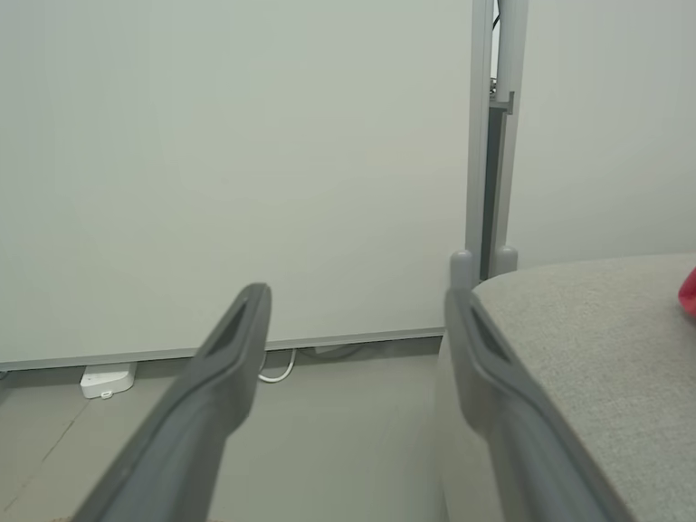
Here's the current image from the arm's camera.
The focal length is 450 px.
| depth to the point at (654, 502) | 0.22 m |
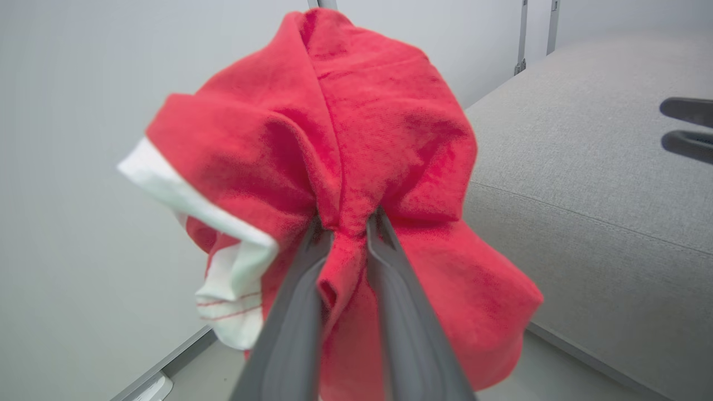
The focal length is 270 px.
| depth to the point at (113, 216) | 0.47 m |
